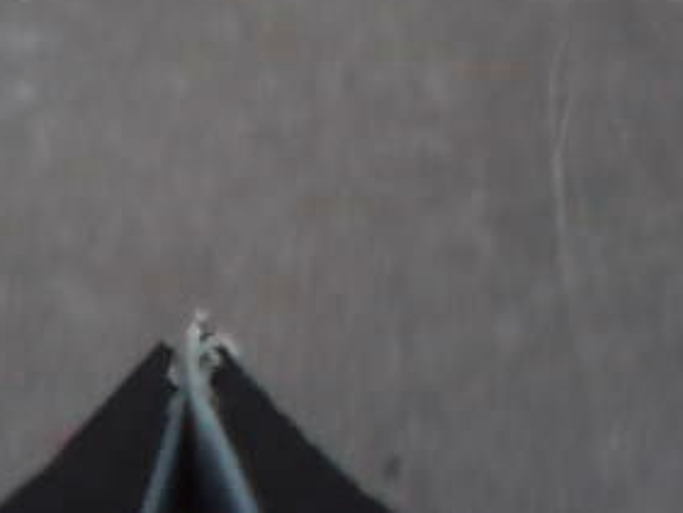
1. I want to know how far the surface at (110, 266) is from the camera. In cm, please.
37.7 centimetres
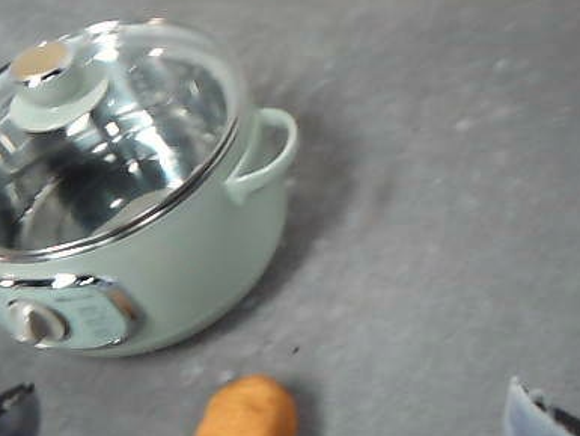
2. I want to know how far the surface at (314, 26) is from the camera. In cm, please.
73.3 centimetres
